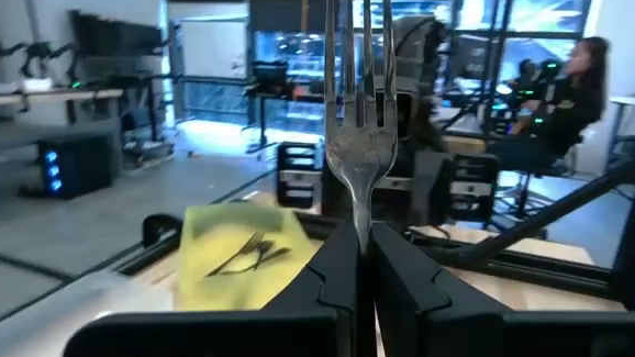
- In three-dimensional space, how far apart are the spot at (602, 143) and the spot at (124, 220)? No need to be exact.
- About 4.3m.
- Please report the distance between the lens and the spot at (92, 140). No need to be exact.
- About 3.0m.
- What's the distance between the spot at (97, 225) and the spot at (92, 140)? No need to be exact.
- 0.9m or so.
- how far past the spot at (124, 220) is the spot at (602, 143), depth-wise
No need to be exact.
- by 0.7m
- What distance separates the spot at (80, 55) from the camera? No need to be exact.
- Maybe 3.6m.
